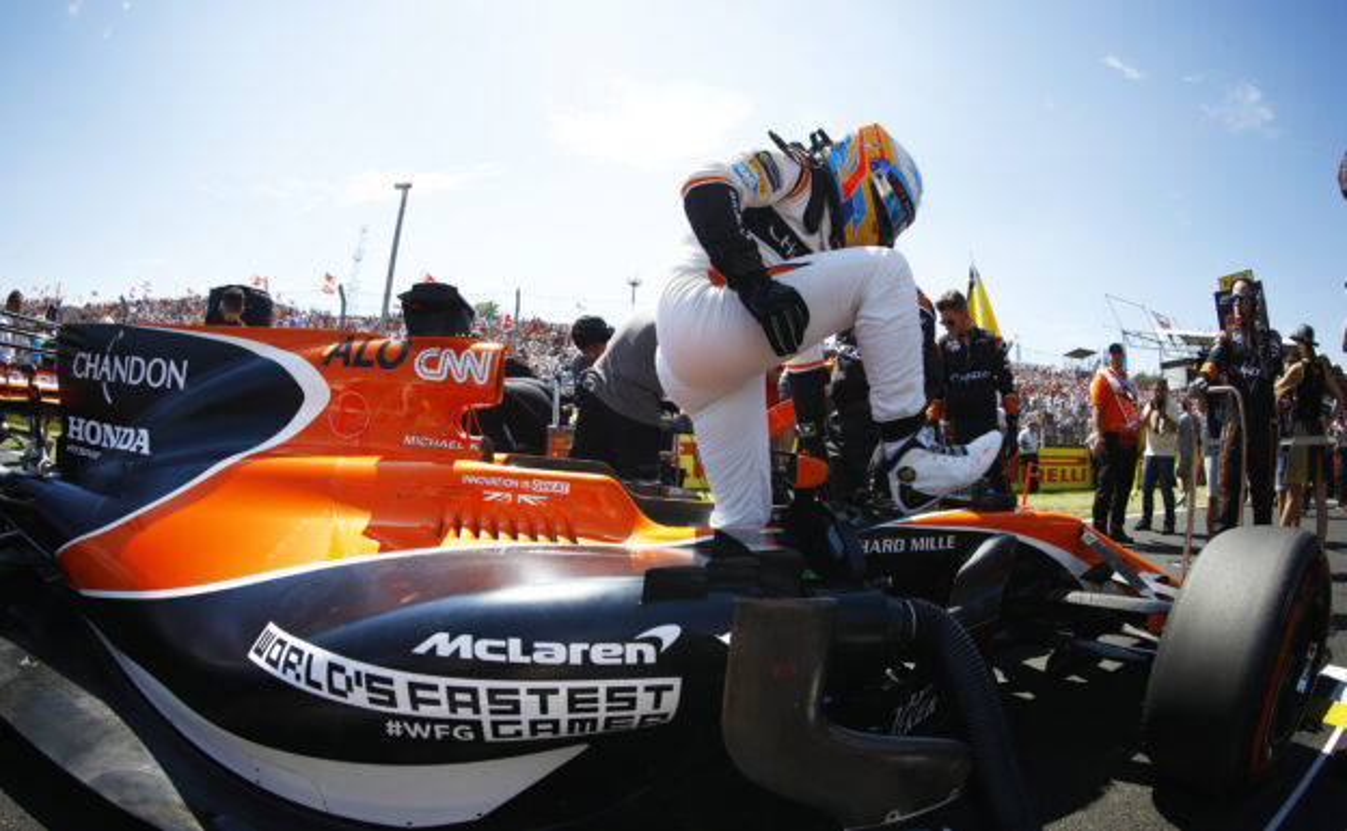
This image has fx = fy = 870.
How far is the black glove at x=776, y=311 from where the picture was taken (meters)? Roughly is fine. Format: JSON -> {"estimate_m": 1.7}
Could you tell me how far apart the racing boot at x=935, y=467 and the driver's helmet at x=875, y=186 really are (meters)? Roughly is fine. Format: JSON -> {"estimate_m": 0.8}
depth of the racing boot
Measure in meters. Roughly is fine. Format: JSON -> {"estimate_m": 1.9}
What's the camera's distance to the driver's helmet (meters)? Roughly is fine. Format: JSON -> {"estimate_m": 2.2}
